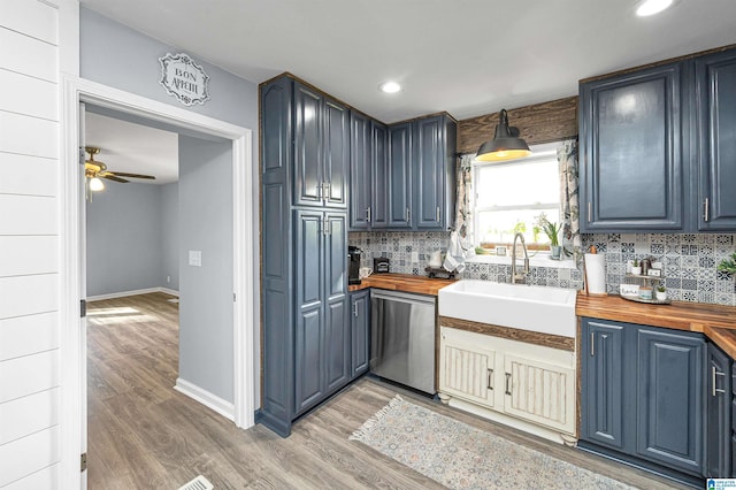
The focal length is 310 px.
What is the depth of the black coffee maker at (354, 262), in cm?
286.9
